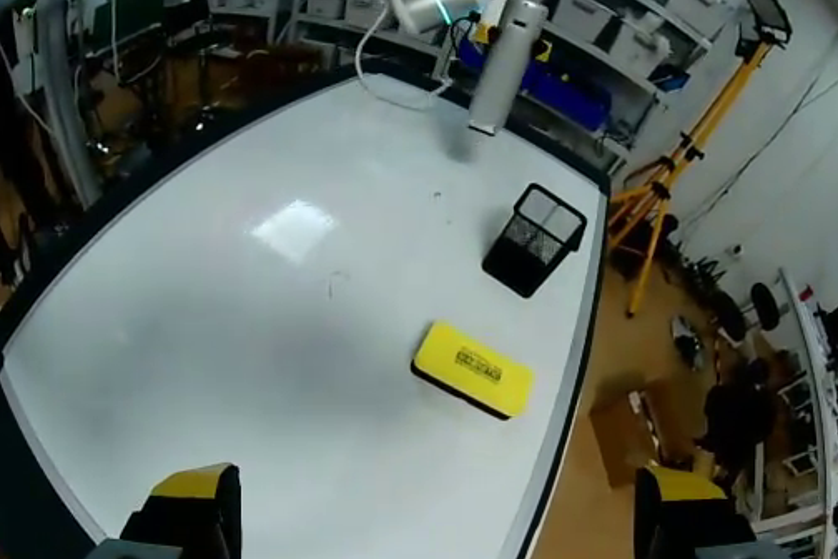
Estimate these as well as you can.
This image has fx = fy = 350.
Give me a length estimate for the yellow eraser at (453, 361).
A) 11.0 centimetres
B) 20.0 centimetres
A
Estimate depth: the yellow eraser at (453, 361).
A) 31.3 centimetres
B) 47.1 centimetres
A
